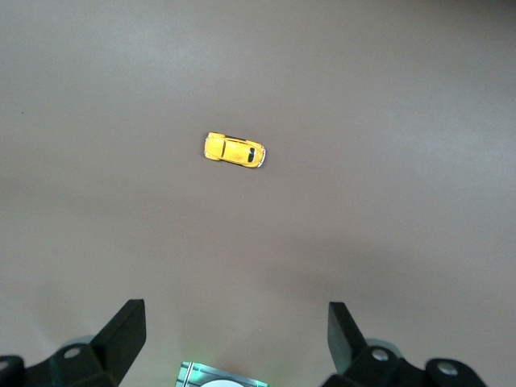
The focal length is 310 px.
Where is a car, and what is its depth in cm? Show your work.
Position in the image: (243, 152)
Edge pixels: (205, 144), (265, 157)
Span in pixels = √((265 − 205)² + (157 − 144)²) = 61 px
Real span ≈ 10.9 cm
Depth = focal length × real span / span in pixels = 310 × 10.9 / 61 = 55.4 cm
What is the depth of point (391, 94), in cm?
55.0
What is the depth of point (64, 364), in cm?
9.9
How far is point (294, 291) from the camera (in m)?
0.63
